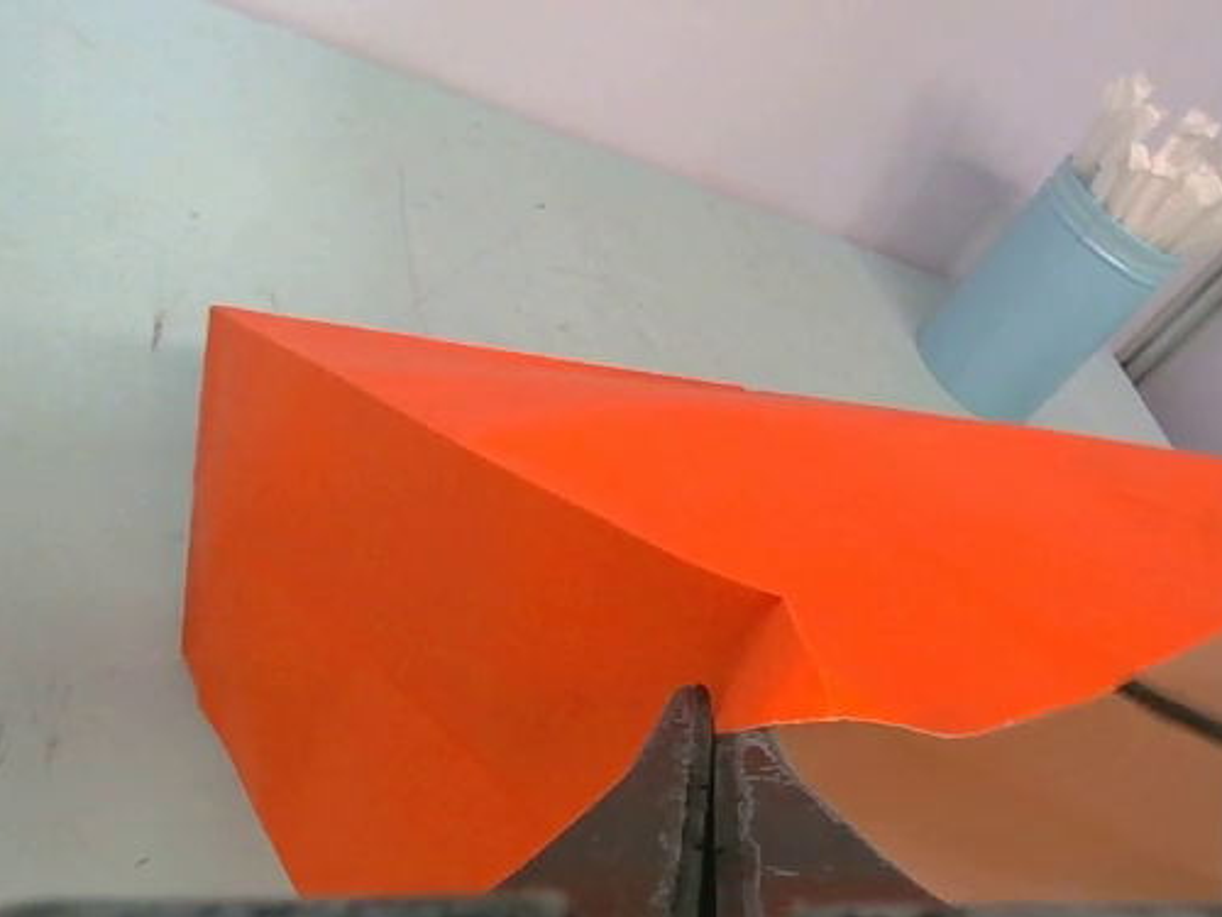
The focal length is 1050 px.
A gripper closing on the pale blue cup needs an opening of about 10.0cm.
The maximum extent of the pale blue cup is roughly 15.1cm.
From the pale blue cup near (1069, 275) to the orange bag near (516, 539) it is 59.1cm.
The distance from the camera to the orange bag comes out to 17.9cm.
